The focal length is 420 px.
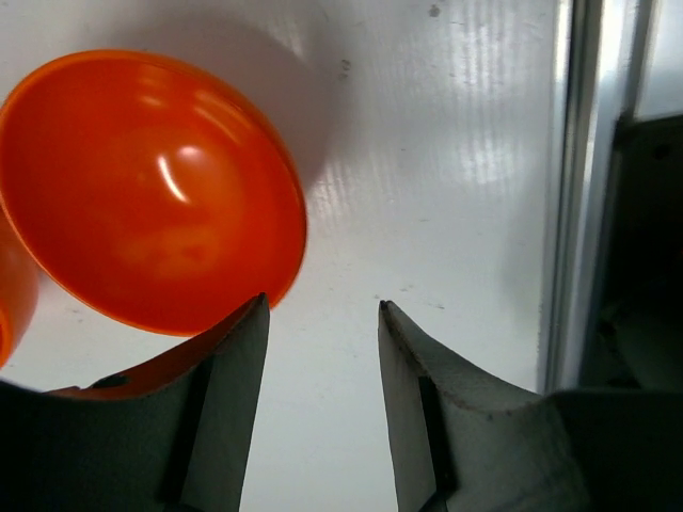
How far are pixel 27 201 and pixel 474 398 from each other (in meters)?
0.174

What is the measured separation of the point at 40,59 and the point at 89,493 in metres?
0.194

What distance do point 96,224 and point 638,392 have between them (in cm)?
19.4

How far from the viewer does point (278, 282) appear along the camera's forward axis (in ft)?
0.549

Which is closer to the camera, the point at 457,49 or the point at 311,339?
the point at 457,49

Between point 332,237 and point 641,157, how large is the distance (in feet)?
0.469

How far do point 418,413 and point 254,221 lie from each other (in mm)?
115

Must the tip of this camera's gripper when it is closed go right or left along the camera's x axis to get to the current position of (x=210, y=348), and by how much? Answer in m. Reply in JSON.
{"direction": "left", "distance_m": 0.024}

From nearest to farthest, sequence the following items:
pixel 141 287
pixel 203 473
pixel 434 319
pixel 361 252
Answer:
pixel 203 473, pixel 141 287, pixel 361 252, pixel 434 319

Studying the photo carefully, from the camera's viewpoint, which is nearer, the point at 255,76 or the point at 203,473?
the point at 203,473

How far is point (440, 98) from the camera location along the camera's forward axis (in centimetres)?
17.7

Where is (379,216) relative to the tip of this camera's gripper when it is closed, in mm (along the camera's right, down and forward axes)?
(25, -39, 59)

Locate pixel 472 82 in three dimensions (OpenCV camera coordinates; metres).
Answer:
(0.055, -0.074, 0.173)

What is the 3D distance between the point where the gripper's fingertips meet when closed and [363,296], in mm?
89

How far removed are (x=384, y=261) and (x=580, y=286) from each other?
0.103m

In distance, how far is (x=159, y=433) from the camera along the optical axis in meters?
0.062

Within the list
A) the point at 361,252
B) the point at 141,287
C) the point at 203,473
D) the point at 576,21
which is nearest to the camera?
the point at 203,473

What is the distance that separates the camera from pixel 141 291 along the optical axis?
7.25 inches

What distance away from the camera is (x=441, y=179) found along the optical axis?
0.646 ft

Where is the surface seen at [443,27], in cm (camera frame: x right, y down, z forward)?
(4.1, -9.1, 16.3)

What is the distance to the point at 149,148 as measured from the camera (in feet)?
0.553

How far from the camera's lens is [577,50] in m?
0.163

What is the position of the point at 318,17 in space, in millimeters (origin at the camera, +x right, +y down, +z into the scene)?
(-8, -95, 163)

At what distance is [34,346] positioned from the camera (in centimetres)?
26.9

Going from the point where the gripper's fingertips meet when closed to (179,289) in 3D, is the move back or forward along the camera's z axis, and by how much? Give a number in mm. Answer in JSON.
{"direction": "forward", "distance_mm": 34}

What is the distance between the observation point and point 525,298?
23.2 cm
